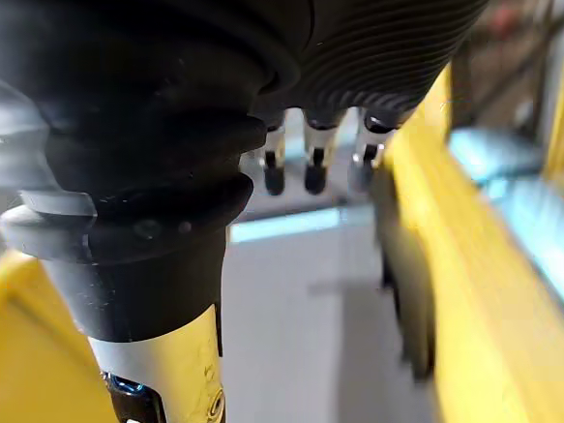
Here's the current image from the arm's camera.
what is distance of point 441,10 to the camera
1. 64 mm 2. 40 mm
1
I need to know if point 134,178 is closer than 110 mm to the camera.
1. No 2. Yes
2
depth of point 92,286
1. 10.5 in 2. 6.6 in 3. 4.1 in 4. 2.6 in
4
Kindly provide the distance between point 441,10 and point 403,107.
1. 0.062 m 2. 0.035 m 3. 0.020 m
2
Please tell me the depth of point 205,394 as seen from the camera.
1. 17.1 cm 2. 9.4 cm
2
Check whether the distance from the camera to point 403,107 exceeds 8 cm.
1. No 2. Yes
2
